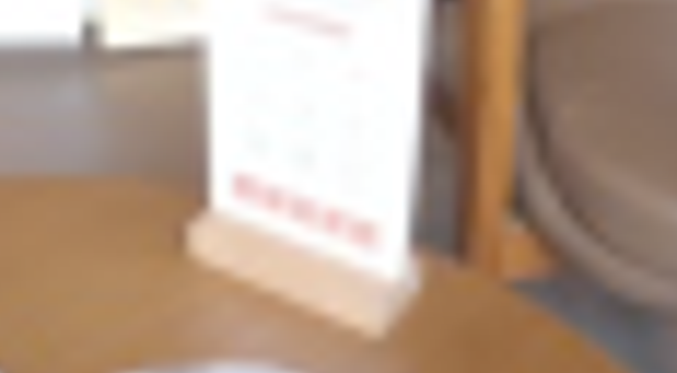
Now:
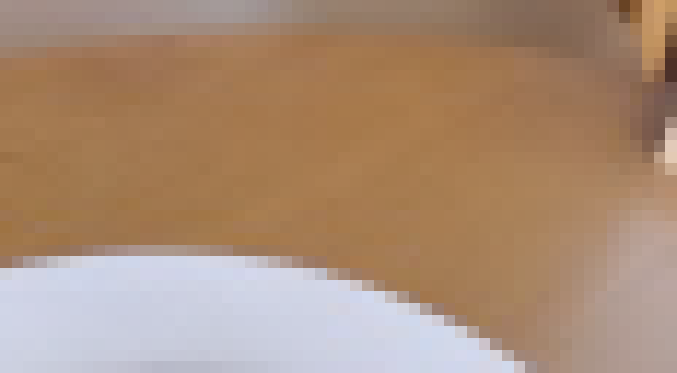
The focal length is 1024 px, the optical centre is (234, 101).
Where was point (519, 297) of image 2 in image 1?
[40, 352]
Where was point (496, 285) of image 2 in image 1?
[27, 345]
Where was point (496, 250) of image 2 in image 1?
[37, 323]
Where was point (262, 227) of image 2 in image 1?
out of view
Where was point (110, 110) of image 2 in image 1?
out of view
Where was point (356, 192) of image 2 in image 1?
out of view
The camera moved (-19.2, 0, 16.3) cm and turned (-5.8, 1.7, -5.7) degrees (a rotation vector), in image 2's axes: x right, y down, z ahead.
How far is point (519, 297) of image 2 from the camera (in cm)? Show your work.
Match in image 1: (40, 352)
Lens distortion: too large to triangulate
Depth by eye ~ 28.8 cm
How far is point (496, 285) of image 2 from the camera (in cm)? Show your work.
Match in image 1: (27, 345)
Lens distortion: too large to triangulate
Depth by eye ~ 29.1 cm
